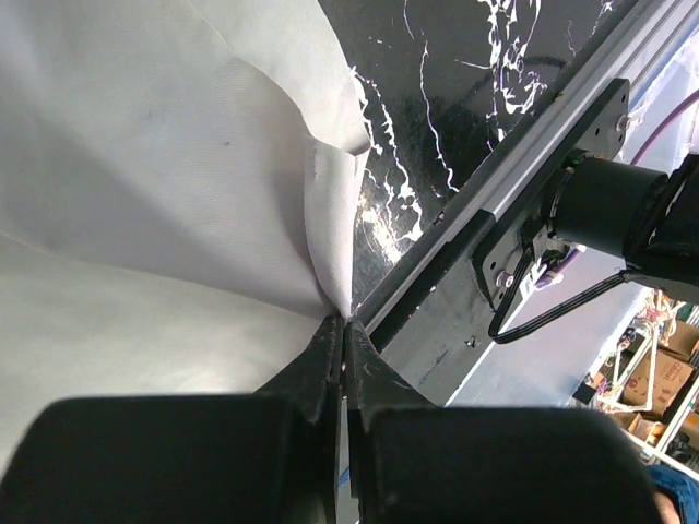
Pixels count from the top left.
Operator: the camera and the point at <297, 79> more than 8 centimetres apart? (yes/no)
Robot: yes
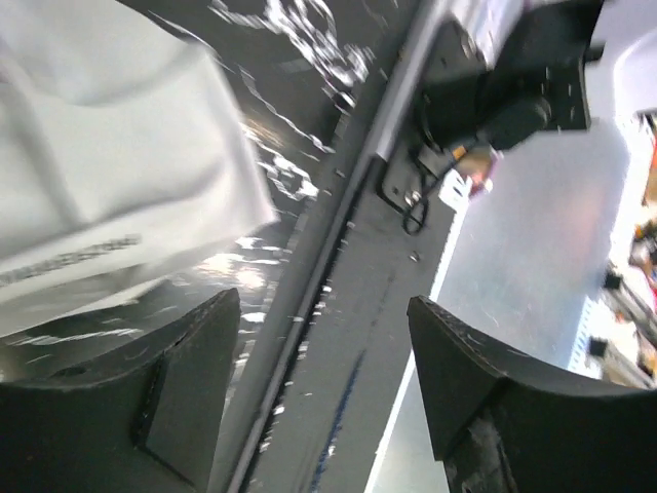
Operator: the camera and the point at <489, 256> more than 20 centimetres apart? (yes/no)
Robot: yes
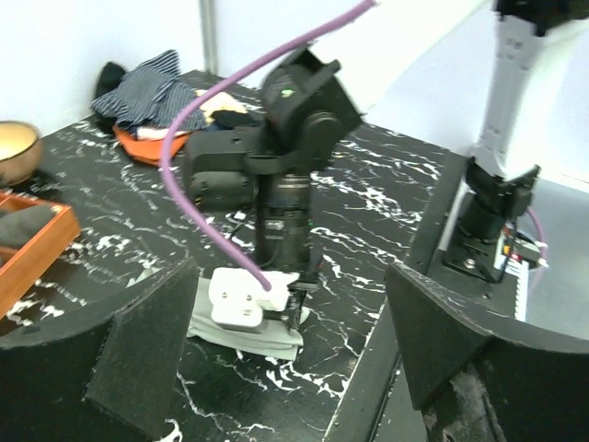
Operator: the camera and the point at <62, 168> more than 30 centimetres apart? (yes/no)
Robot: yes
